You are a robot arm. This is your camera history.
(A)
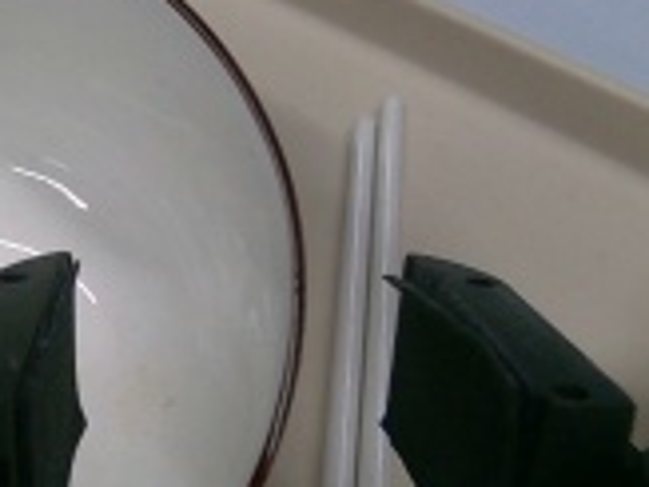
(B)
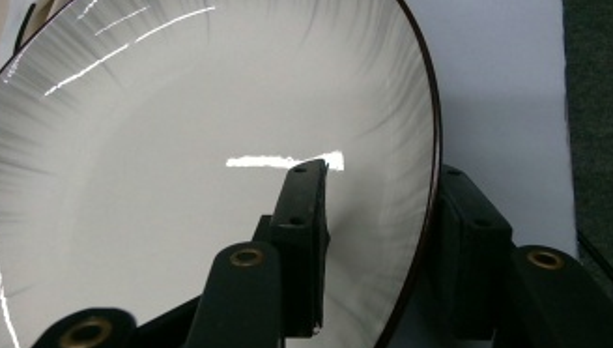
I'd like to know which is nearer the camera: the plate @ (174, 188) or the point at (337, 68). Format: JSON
{"answer": "point at (337, 68)"}

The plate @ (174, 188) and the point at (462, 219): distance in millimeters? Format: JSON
{"answer_mm": 109}

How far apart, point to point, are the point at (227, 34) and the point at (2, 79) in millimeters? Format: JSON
{"answer_mm": 92}

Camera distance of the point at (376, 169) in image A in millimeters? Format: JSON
{"answer_mm": 173}

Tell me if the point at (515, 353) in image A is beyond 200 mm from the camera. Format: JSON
{"answer": false}

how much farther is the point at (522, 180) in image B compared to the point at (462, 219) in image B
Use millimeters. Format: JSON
{"answer_mm": 35}

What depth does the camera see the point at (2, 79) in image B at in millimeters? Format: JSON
{"answer_mm": 170}

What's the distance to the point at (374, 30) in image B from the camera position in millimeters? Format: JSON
{"answer_mm": 113}

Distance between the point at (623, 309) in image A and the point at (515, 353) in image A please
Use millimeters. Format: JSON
{"answer_mm": 88}

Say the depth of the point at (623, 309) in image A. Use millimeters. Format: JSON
{"answer_mm": 165}

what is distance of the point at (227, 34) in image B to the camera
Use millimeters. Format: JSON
{"answer_mm": 158}

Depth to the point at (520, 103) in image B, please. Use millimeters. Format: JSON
{"answer_mm": 115}

